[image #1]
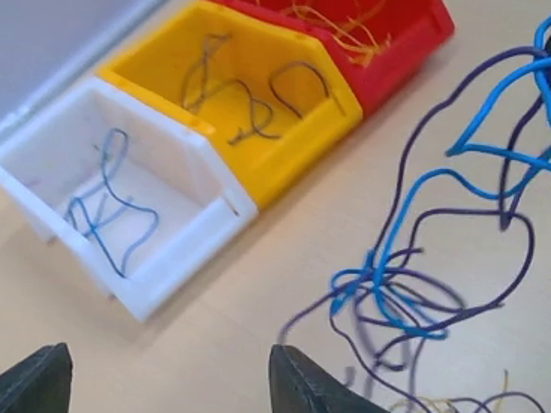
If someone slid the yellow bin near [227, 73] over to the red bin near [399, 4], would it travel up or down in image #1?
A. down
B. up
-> B
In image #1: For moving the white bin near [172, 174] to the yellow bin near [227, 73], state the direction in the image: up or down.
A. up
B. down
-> A
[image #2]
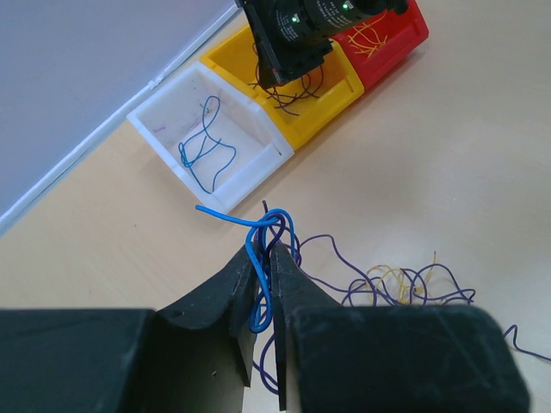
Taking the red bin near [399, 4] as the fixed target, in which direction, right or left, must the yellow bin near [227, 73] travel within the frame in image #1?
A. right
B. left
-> A
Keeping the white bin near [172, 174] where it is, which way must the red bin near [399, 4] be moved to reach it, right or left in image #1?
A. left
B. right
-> A
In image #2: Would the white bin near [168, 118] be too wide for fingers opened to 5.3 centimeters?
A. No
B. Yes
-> B
